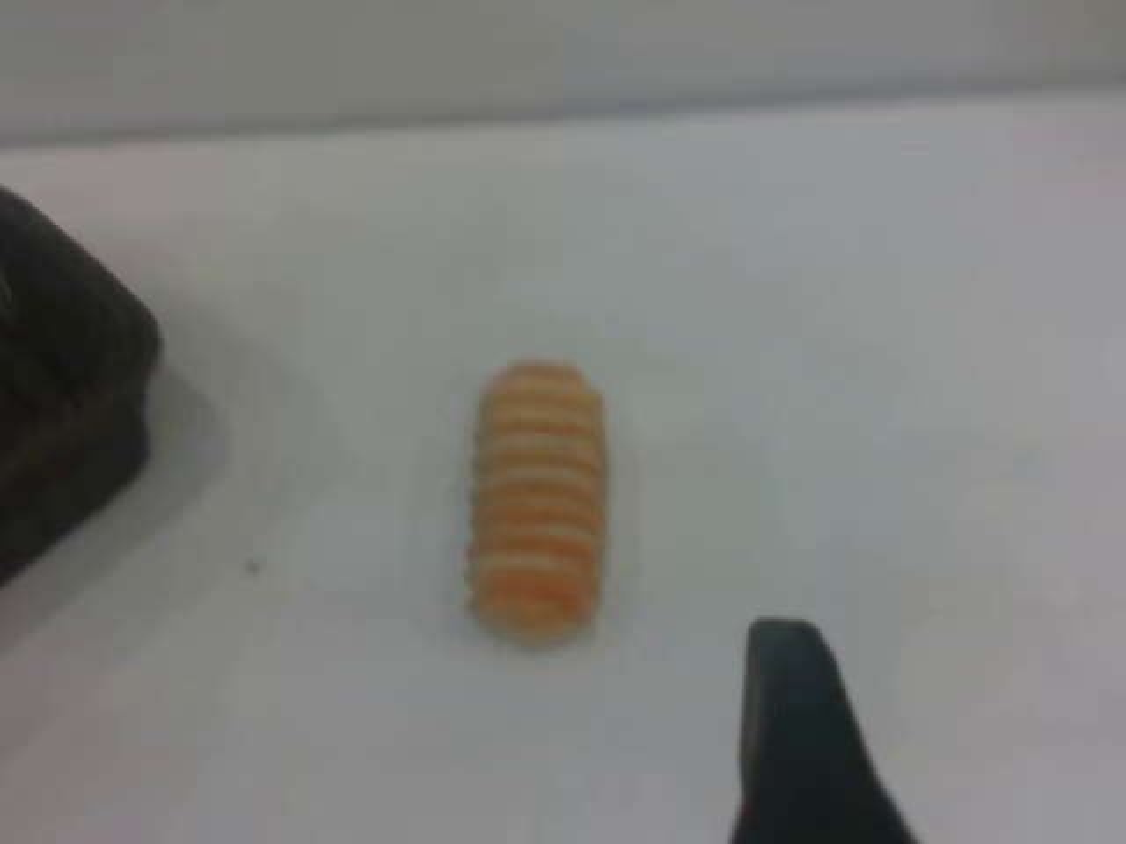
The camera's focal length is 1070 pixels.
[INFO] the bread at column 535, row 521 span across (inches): 2.4
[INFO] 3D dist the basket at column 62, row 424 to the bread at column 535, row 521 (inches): 8.4
